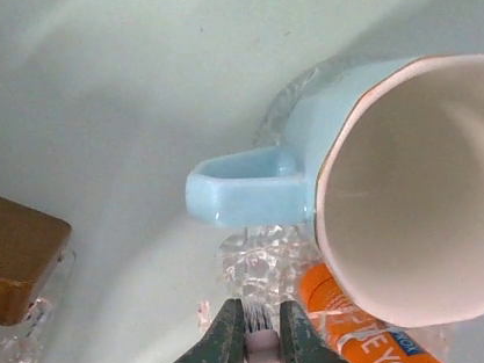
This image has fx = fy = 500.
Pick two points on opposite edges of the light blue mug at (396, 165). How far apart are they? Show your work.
Physical size ≈ 6.9 cm
Endpoints: (335, 278), (457, 56)
Size in the image = √((457 - 335)² + (278 - 56)²) = 253 px
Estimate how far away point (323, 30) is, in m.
0.23
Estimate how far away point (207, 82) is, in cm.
23.4
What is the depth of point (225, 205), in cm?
14.9
